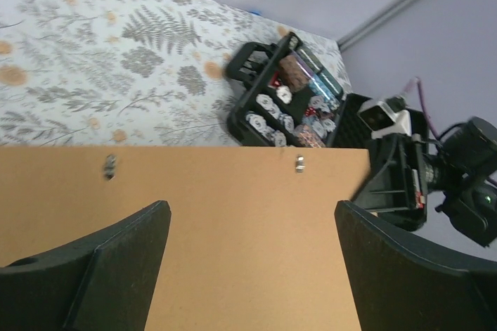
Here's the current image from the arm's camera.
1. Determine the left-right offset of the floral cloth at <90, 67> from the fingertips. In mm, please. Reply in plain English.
Measured sideways from the fingers, the position of the floral cloth at <90, 67> is 246 millimetres to the left.
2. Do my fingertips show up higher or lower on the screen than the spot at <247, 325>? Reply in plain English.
The fingertips are higher in the frame.
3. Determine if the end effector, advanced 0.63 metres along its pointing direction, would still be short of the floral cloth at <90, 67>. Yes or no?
no
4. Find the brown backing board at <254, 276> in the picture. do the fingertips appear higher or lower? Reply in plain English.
The fingertips are higher in the picture.
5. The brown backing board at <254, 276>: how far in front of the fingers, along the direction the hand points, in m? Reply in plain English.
The forward distance from the fingertips along the approach axis to the brown backing board at <254, 276> is 0.025 metres.
